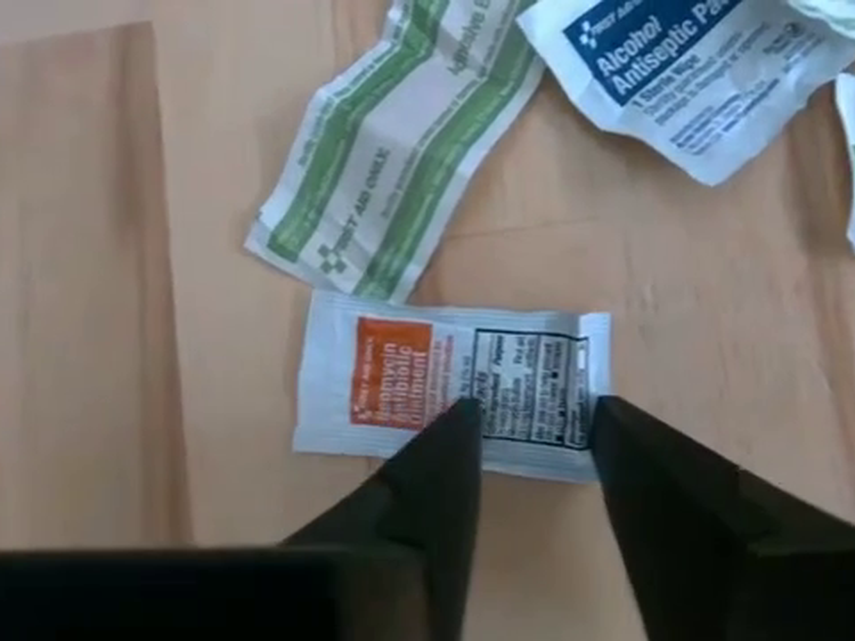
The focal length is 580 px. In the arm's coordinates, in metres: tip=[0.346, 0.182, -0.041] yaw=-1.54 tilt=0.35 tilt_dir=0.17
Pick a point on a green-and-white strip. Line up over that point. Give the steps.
Green-and-white strip: pixel (408, 118)
Where the gripper would land: (548, 414)
Offset right in the picture ≈ -0.028 m
Offset up in the picture ≈ 0.058 m
Picture right, in the arm's axes = (cos(yaw), sin(yaw)) = (cos(-1.54), sin(-1.54)) = (0.031, -1.000)
Picture up, in the arm's axes = (-sin(yaw), cos(yaw)) = (1.000, 0.031)
Move = offset right · picture right + offset up · picture up = -0.028 · (0.031, -1.000) + 0.058 · (1.000, 0.031) = (0.057, 0.030) m
Goal = tip + move = (0.346, 0.182) + (0.057, 0.030) = (0.403, 0.212) m
Length of the move = √(0.057² + 0.030²) = 0.064 m
Lined up before the move (within 0.02 m)? 0.064 ≥ 0.02, so no
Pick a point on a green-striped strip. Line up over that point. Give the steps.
Green-striped strip: pixel (488, 100)
Where the gripper would land: (548, 414)
Offset right in the picture ≈ -0.012 m
Offset up in the picture ≈ 0.062 m
Picture right, in the arm's axes = (cos(yaw), sin(yaw)) = (cos(-1.54), sin(-1.54)) = (0.031, -1.000)
Picture up, in the arm's axes = (-sin(yaw), cos(yaw)) = (1.000, 0.031)
Move = offset right · picture right + offset up · picture up = -0.012 · (0.031, -1.000) + 0.062 · (1.000, 0.031) = (0.062, 0.014) m
Goal = tip + move = (0.346, 0.182) + (0.062, 0.014) = (0.408, 0.196) m
Length of the move = √(0.062² + 0.014²) = 0.064 m
Lined up before the move (within 0.02 m)? 0.064 ≥ 0.02, so no
